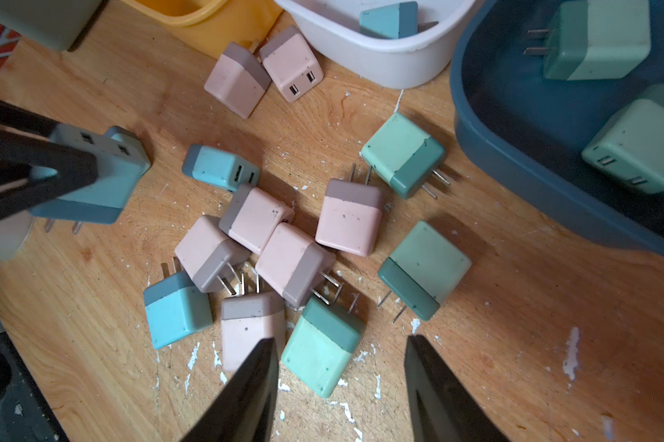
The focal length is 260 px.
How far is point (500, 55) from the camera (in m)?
0.198
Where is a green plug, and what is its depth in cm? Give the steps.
Position in the image: (319, 350)
Endpoints: (292, 332), (349, 360)
Span in the image = √((349 - 292)² + (360 - 332)²) = 64 px
True span ≈ 4.1 cm
Depth = focal length · true span / span in the image = 260 · 4.1 / 64 = 16.7 cm
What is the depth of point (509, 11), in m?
0.168
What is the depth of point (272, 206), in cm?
20.2
